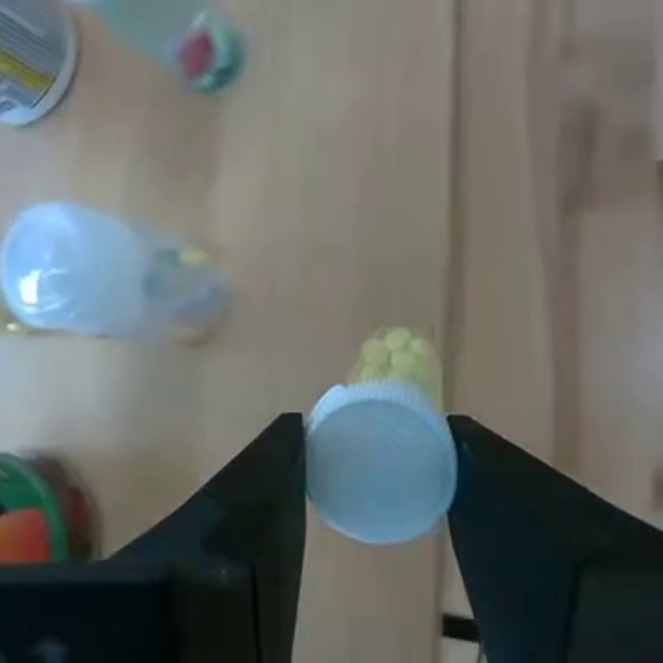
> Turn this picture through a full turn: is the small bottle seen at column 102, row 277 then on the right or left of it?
left
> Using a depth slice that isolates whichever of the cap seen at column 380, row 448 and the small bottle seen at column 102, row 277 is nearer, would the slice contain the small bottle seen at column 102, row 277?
no
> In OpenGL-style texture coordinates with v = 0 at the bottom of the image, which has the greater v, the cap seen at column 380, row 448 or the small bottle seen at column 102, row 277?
the small bottle
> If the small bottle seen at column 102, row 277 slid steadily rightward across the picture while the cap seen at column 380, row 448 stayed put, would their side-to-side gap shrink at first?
yes
